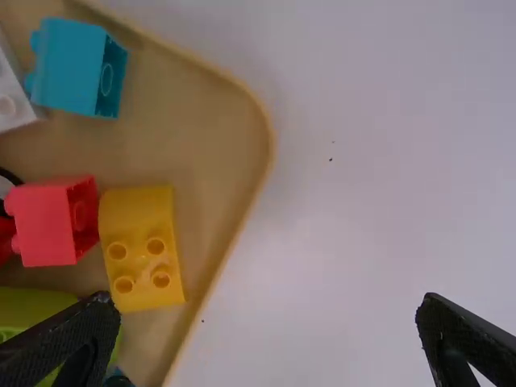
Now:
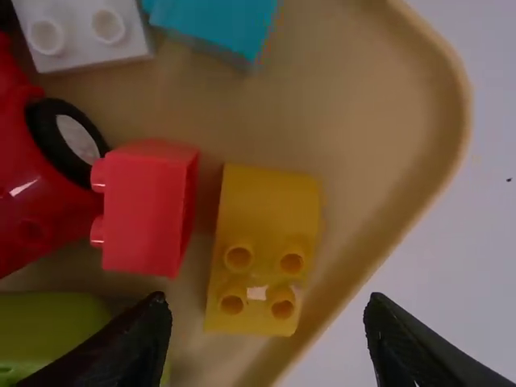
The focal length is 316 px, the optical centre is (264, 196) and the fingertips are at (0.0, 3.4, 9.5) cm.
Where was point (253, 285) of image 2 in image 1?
[134, 268]
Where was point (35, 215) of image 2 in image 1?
out of view
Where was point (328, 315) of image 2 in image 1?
[212, 279]
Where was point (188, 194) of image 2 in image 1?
[81, 208]
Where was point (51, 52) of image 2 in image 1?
out of view
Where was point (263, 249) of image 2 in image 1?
[133, 242]
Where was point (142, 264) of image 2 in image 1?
[50, 260]
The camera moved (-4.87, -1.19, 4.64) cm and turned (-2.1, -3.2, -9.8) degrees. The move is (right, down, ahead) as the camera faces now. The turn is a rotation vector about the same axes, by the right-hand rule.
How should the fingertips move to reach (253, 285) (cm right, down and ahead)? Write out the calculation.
In image 1: (134, 268)
Lens distortion: small
Without the rotation = (134, 268) rotated by (2.1, 3.2, 9.8) degrees = (146, 234)
Shift in x = 146 − 253 = -107 px
Pixels from centre = 146 − 264 = -118 px
Depth = (focal length × move right − pixels from centre × move ahead) ÷ shift = (316 × (-4.87) − (-118) × 4.64) ÷ (-107) = (-1538.92 − (-547.52)) ÷ (-107) = -991.4 ÷ (-107) = 9.3 cm
Right of the camera = (x − centre x) × depth ÷ focal length = (253 − 264) × 9.3 ÷ 316 = -0.3 cm
Down from the camera = (y − centre y) × depth ÷ focal length = (285 − 196) × 9.3 ÷ 316 = 2.6 cm
Offset = (right, down, depth) − fingertips = (-0.3, 2.6, 9.3) − (0.0, 3.4, 9.5) = (-0.3, -0.8, -0.2) cm
Would the fingertips close on that exact spot? yes
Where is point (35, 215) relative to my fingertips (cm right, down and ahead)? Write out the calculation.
In image 1: out of view, so can't triangulate
Estimated depth ≈ 8.0 cm
Right of the camera = (x − centre x) × depth ÷ focal length = (35 − 264) × 8.0 ÷ 316 = -5.8 cm
Down from the camera = (y − centre y) × depth ÷ focal length = (215 − 196) × 8.0 ÷ 316 = 0.5 cm
Offset = (right, down, depth) − fingertips = (-5.8, 0.5, 8.0) − (0.0, 3.4, 9.5) = (-5.8, -2.9, -1.5) cm
Would the fingertips close on that exact spot? no
